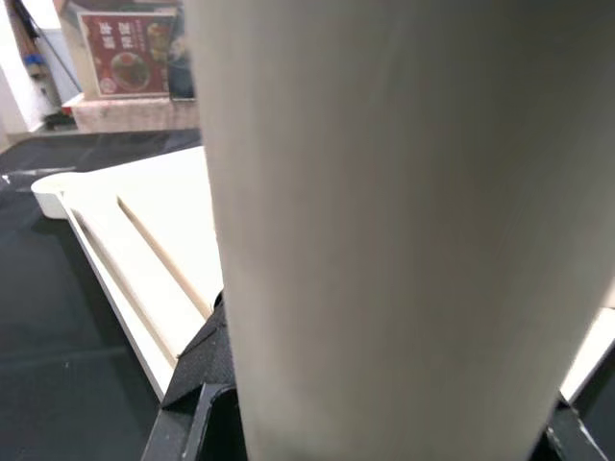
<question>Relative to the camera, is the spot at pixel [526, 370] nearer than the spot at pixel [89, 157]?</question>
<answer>yes</answer>
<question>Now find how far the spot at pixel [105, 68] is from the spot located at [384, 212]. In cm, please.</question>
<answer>109.0 centimeters</answer>
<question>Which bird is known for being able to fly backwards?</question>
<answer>The hummingbird</answer>
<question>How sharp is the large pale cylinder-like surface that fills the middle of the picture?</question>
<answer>It looks soft and blurry, with little visible detail.</answer>
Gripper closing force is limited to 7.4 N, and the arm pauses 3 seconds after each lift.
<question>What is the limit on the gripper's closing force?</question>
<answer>7.4 N</answer>
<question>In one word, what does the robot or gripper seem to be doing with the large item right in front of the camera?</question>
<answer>Grasping</answer>
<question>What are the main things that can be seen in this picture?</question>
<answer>A large greyish tapered object, a white tray-like item, black gripper parts, a dark tabletop and a red poster or box</answer>
